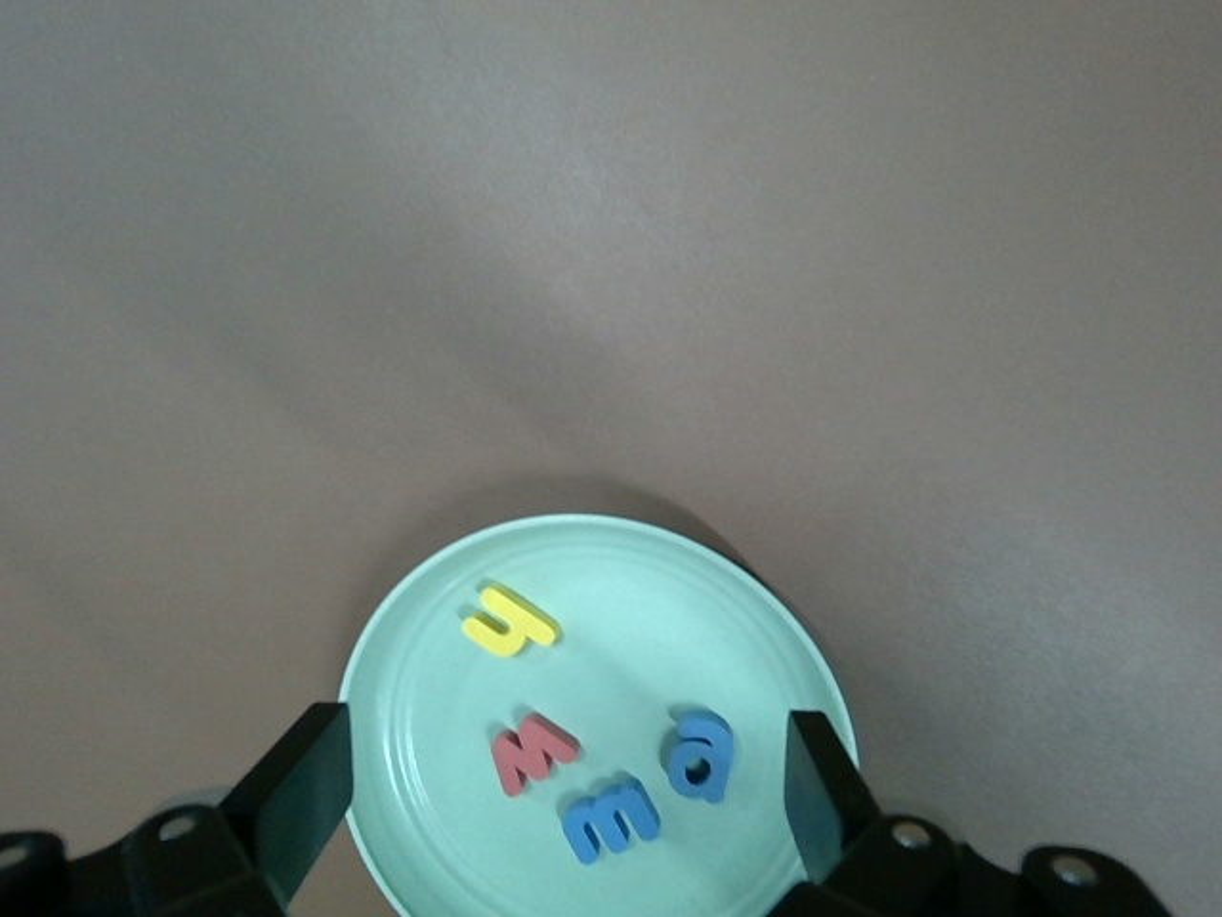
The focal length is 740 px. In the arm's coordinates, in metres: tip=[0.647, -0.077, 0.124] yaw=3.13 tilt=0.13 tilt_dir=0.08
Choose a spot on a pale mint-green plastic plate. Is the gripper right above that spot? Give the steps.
Pale mint-green plastic plate: at (673, 631)
Going straight down, the gripper lands at: (633, 593)
Error right in the image ≈ 0.015 m
Error up in the image ≈ -0.015 m
Image right, in the arm's axes = (cos(yaw), sin(yaw)) = (cos(3.13), sin(3.13)) = (-1.000, 0.012)
Image up, in the arm's axes = (-sin(yaw), cos(yaw)) = (-0.012, -1.000)
Move = error right × image right + error up × image up = 0.015 × (-1.000, 0.012) + (-0.015) × (-0.012, -1.000) = (-0.015, 0.015) m
New position = tip + move = (0.647, -0.077) + (-0.015, 0.015) = (0.632, -0.062) m
Length of the move = √((-0.015)² + 0.015²) = 0.021 m
Lined up (within 0.02 m)? 0.021 ≥ 0.02, so no
